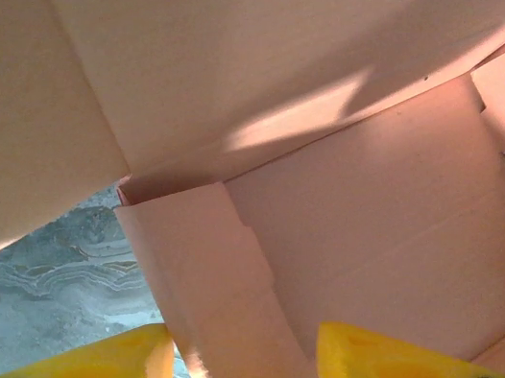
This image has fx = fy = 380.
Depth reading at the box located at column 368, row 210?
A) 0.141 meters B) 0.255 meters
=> A
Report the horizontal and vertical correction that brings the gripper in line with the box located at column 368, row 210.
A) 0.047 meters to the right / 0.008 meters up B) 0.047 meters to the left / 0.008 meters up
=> A
